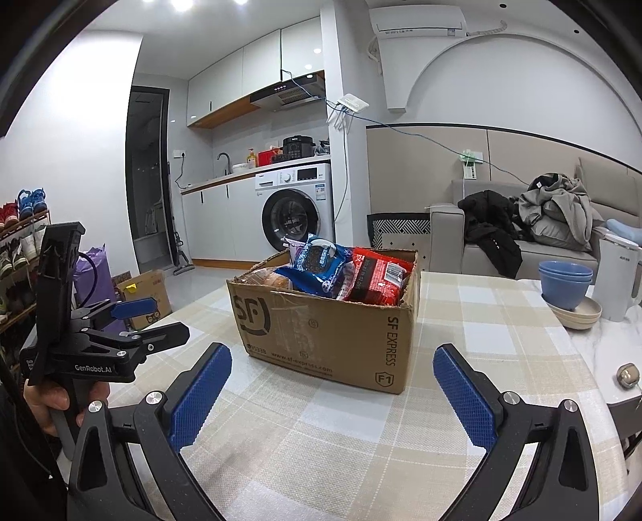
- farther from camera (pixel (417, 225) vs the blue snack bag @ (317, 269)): pixel (417, 225)
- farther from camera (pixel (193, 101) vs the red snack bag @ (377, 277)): pixel (193, 101)
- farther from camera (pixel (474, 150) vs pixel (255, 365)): pixel (474, 150)
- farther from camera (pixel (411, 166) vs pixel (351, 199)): pixel (411, 166)
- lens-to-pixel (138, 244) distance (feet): 8.9
